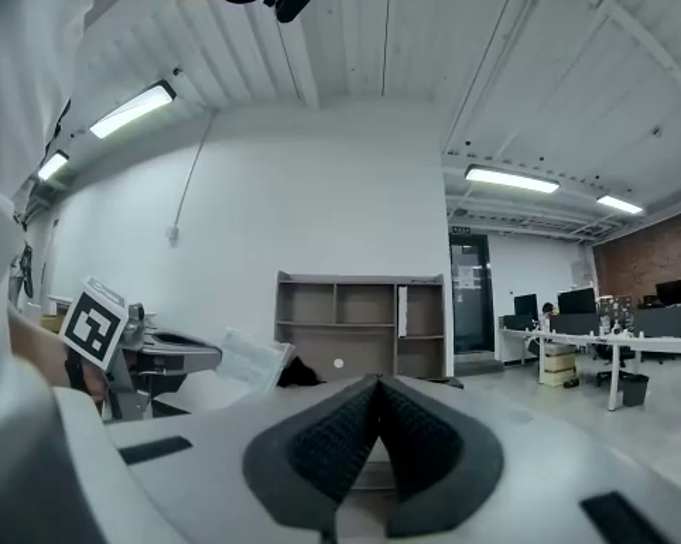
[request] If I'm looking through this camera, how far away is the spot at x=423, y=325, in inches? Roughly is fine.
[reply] 43 in
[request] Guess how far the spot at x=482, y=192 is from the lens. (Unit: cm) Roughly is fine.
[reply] 260 cm
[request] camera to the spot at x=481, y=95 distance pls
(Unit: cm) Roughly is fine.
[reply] 126 cm
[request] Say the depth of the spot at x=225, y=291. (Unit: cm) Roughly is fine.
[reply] 128 cm
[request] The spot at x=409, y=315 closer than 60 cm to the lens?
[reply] no
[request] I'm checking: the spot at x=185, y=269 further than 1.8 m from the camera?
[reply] no
